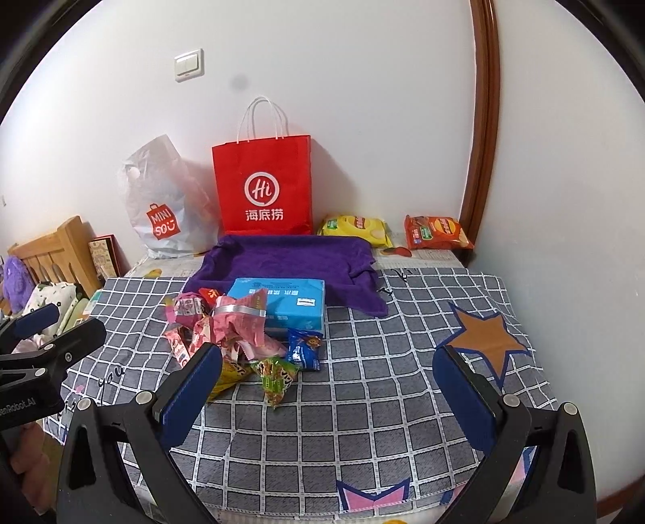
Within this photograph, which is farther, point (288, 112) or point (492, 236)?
point (492, 236)

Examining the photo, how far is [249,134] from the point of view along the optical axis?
0.550m

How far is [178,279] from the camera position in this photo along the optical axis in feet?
1.583

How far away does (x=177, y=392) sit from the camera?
66 millimetres

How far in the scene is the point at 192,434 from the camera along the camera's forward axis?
22.9 cm

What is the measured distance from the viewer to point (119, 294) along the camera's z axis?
1.415 ft

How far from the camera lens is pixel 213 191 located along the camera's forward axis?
2.081ft

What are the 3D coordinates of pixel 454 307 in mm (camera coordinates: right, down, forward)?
(243, 64, 429)

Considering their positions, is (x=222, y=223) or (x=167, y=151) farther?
(x=222, y=223)

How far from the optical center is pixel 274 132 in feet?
1.811

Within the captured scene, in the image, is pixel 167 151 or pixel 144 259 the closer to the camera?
pixel 167 151

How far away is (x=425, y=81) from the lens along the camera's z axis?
0.460 metres

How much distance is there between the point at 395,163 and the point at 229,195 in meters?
0.440

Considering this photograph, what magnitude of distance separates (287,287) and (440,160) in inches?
21.63

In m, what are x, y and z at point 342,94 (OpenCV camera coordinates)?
(0.038, -0.442, 0.497)

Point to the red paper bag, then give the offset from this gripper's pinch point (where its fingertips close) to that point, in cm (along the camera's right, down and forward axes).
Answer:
[263, 185], offset (-14.9, -24.2, 41.1)

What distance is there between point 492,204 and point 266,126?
64.2 cm

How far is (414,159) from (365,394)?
1.941 feet
